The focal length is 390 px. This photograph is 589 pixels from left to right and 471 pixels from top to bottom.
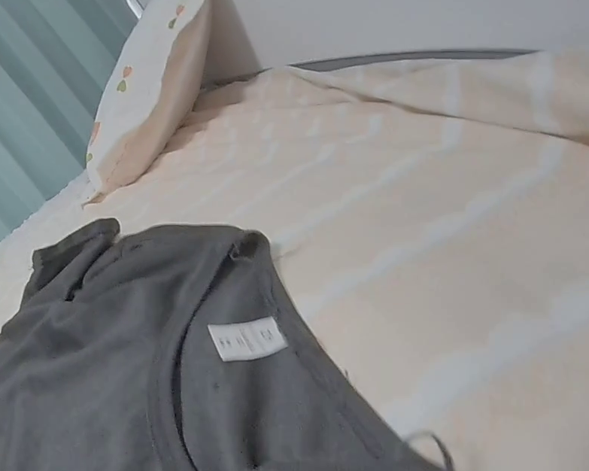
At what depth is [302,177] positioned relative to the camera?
31.8cm

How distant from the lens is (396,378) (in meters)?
0.129

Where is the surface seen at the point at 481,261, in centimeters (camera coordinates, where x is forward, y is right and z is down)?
(16.7, 7.7, 0.7)

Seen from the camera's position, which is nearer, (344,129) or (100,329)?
(100,329)

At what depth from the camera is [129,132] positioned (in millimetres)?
568

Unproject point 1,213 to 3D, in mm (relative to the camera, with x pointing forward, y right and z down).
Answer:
(1319, -1155, -163)

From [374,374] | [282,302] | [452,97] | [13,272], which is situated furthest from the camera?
[13,272]

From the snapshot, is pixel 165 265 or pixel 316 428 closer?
pixel 316 428

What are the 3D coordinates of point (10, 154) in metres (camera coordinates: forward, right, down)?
(1.289, -1.052, -0.390)

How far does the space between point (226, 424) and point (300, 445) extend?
28mm

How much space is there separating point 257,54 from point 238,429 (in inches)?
25.04

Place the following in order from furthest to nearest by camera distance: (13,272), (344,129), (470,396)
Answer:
(13,272) → (344,129) → (470,396)

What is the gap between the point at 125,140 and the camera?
1.868 feet

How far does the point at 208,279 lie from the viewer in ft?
0.711

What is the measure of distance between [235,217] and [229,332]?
148mm

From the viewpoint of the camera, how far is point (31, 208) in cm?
138.2

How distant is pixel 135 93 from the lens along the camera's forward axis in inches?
22.75

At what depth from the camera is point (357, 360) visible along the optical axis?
14.2 centimetres

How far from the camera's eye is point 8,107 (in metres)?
1.246

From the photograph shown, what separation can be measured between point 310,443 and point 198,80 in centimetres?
68.2

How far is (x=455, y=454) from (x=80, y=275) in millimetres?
297

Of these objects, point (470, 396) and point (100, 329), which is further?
point (100, 329)

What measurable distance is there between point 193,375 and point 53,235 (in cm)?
54.8
